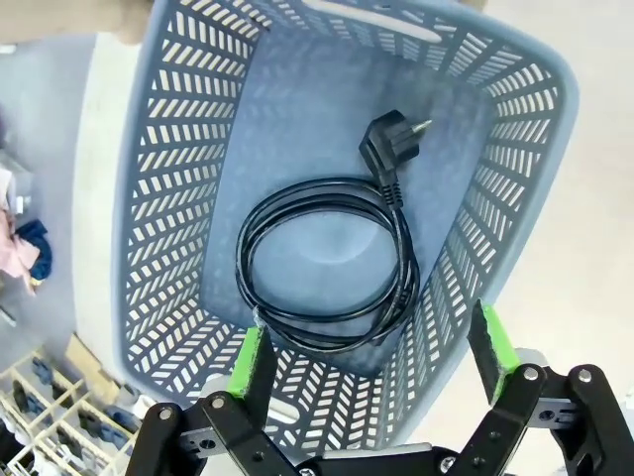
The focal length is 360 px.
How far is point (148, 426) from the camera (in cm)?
8.5
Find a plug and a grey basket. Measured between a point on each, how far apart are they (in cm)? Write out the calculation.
Plug: pixel (388, 144), depth ≈ 23.4 cm
Grey basket: pixel (174, 346), depth ≈ 30.2 cm
Difference across the image ≈ 24.1 cm
Depth difference = 30.2 − 23.4 = 6.8 cm
Total distance = √(difference across the image² + depth difference²) = √(24.1² + 6.8²) = 25.0 cm
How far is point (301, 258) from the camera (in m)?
0.318
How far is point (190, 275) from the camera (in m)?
0.323
